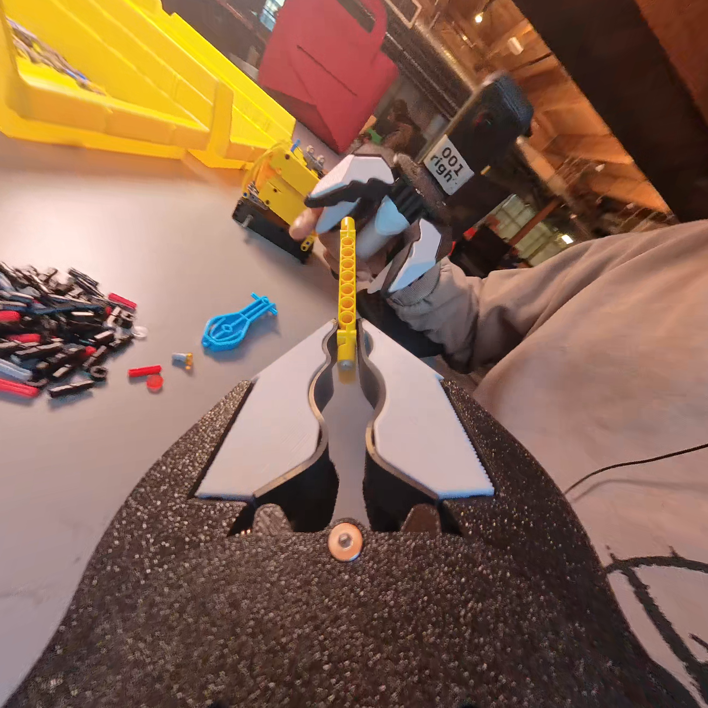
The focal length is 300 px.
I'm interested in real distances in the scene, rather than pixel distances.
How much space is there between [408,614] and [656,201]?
660.8 cm

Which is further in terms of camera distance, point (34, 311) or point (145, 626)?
point (34, 311)

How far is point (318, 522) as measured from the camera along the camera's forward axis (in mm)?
176

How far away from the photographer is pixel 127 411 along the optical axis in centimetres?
15.5

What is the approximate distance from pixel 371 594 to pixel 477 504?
29mm

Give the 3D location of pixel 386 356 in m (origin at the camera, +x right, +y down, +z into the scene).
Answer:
(0.012, 0.001, 0.108)

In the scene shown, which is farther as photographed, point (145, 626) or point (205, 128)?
point (205, 128)

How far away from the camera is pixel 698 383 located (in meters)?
0.19

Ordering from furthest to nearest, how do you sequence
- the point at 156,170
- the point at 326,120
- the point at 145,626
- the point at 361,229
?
the point at 326,120 → the point at 156,170 → the point at 361,229 → the point at 145,626

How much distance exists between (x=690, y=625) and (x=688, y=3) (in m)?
4.82

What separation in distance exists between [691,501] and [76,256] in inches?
15.67

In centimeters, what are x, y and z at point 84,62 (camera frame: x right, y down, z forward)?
(-32.6, -35.2, 35.9)

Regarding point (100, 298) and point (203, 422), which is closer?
point (203, 422)

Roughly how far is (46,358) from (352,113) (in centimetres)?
102.2

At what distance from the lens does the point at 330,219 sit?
0.23m

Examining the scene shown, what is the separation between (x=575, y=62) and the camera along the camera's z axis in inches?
115.52

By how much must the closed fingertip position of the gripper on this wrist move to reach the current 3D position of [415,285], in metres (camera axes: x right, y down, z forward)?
(0.075, -0.069, 0.213)

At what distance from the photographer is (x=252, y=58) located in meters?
2.83

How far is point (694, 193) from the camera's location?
3443 mm

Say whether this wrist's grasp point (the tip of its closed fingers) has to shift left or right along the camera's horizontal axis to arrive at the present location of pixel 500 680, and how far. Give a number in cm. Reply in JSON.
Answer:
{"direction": "right", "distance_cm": 1.9}

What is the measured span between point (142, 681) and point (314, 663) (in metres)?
0.02

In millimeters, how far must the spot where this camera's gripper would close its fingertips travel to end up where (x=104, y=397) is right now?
134

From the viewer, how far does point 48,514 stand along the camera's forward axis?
11.4 cm

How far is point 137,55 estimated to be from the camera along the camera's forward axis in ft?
1.14

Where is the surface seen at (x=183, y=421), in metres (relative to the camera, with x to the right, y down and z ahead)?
(-0.097, 0.038, 0.169)

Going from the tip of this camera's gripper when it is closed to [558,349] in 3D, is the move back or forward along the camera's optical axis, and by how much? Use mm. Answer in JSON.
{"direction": "forward", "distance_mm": 120}

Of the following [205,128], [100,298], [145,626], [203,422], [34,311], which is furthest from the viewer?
[205,128]
